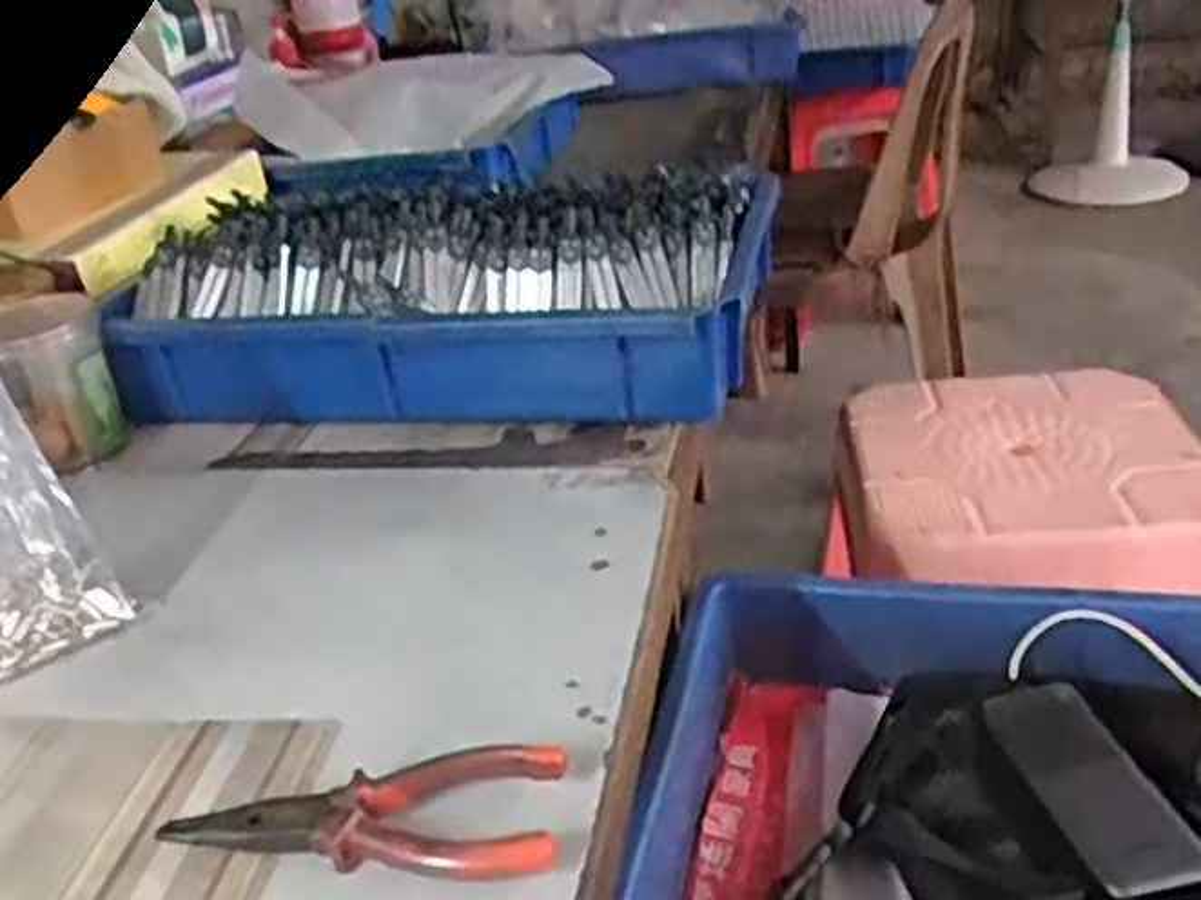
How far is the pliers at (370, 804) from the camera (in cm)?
42.2
